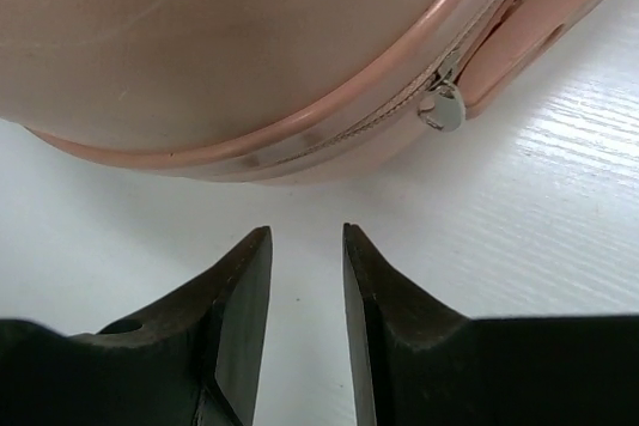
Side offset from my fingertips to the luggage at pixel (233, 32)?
left 1.2cm
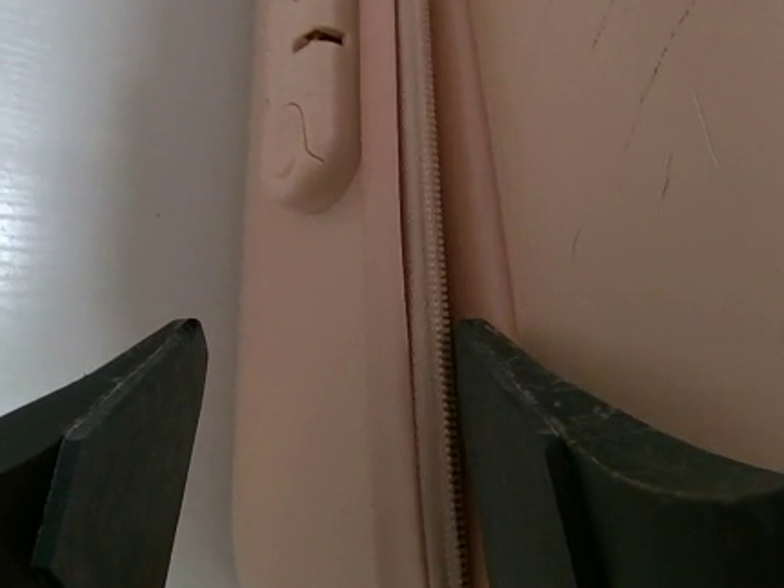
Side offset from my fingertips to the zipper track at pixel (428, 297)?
right 2.1cm
